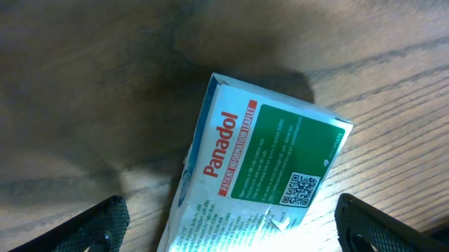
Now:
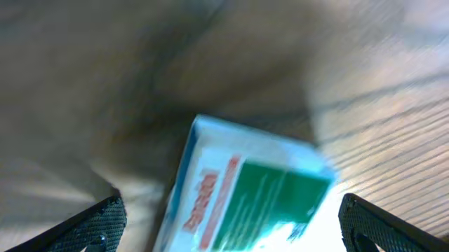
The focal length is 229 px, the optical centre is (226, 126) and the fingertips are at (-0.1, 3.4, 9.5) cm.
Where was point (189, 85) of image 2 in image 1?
[207, 43]
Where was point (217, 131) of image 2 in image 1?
[234, 83]
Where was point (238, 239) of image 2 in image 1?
[256, 188]
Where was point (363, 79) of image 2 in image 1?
[372, 40]
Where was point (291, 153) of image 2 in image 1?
[305, 105]
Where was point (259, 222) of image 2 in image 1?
[277, 170]
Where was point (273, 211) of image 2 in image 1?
[291, 156]
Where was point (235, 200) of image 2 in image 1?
[254, 142]
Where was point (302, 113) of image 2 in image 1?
[312, 74]
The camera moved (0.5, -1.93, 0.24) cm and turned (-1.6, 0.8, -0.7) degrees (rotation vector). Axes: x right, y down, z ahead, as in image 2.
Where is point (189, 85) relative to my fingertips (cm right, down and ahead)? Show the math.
In image 1: (207, 43)
Lens distortion: small
Corrected for the turn = (207, 43) rotated by (1.6, -0.8, 0.7) degrees = (205, 35)
Disparity in y = 35 − 85 = -50 px
Pixels from centre = 35 − 126 = -91 px
Depth = (focal length × move down − pixels from centre × move ahead) / disparity = (229 × (-1.93) − (-91) × 0.24) / (-50) = (-441.97 − (-21.84)) / (-50) = -420.13 / (-50) = 8.4 cm
Right of the camera = (x − centre x) × depth / focal length = (189 − 226) × 8.4 / 229 = -1.4 cm
Down from the camera = (y − centre y) × depth / focal length = (85 − 126) × 8.4 / 229 = -1.5 cm
Offset = (right, down, depth) − fingertips = (-1.4, -1.5, 8.4) − (-0.1, 3.4, 9.5) = (-1.3, -4.9, -1.1) cm
Is that point where the fingertips would close? no
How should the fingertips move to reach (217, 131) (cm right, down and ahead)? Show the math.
In image 1: (234, 83)
Lens distortion: small
Corrected for the turn = (234, 83) rotated by (1.6, -0.8, 0.7) degrees = (231, 76)
Disparity in y = 76 − 131 = -55 px
Pixels from centre = 76 − 126 = -50 px
Depth = (focal length × move down − pixels from centre × move ahead) / disparity = (229 × (-1.93) − (-50) × 0.24) / (-55) = (-441.97 − (-12)) / (-55) = -429.97 / (-55) = 7.8 cm
Right of the camera = (x − centre x) × depth / focal length = (217 − 226) × 7.8 / 229 = -0.3 cm
Down from the camera = (y − centre y) × depth / focal length = (131 − 126) × 7.8 / 229 = 0.2 cm
Offset = (right, down, depth) − fingertips = (-0.3, 0.2, 7.8) − (-0.1, 3.4, 9.5) = (-0.2, -3.2, -1.7) cm
Is that point where the fingertips would close? no
